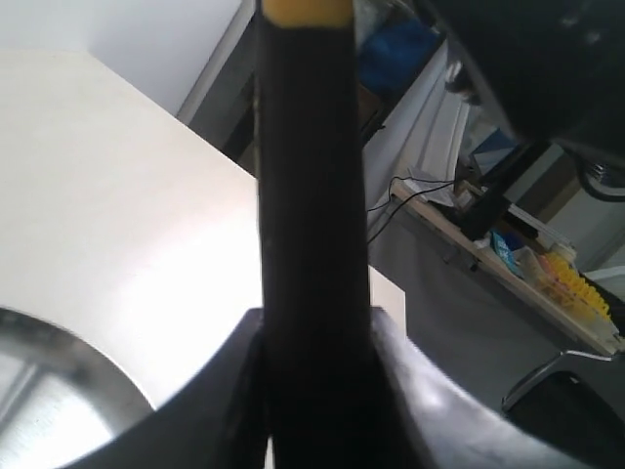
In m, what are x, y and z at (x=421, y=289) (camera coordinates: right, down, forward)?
(0.414, 0.287, 1.794)

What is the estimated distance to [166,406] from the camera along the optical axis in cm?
7.4

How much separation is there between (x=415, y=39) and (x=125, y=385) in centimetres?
272.7

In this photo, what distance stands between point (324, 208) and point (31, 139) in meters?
0.56

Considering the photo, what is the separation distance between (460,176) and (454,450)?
2.07 metres

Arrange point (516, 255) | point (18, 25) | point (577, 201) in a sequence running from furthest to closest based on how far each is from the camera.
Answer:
point (577, 201) → point (516, 255) → point (18, 25)

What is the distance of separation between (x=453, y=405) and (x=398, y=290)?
756 millimetres

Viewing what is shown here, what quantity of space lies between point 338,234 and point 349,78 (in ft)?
0.09

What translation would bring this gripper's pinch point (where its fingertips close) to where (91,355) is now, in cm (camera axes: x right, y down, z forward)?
(-15.6, 6.9, 22.3)

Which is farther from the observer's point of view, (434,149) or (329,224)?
(434,149)

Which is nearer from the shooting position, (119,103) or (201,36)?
(119,103)

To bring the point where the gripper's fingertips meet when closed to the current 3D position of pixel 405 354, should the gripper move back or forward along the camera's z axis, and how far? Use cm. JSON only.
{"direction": "back", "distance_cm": 2.9}

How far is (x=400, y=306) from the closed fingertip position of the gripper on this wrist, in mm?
674

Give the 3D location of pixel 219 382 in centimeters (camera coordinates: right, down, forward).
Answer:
(-1.5, 2.8, 8.1)

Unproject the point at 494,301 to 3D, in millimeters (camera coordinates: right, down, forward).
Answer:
(665, 319, 1744)

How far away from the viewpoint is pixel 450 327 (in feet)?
5.92

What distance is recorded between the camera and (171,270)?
50.3 cm

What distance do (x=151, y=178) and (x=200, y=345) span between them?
11.11 inches

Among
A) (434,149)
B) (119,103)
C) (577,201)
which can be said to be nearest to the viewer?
(119,103)

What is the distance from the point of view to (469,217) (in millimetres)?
1621

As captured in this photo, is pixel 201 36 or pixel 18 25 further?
pixel 201 36

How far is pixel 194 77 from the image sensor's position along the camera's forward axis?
1360mm

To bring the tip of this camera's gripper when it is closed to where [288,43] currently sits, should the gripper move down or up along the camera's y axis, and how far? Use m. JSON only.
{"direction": "up", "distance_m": 0.060}

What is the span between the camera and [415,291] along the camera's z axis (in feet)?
5.91

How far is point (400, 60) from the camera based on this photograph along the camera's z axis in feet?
9.07

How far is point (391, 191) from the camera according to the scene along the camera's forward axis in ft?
5.48

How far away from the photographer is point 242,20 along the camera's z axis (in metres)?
1.32
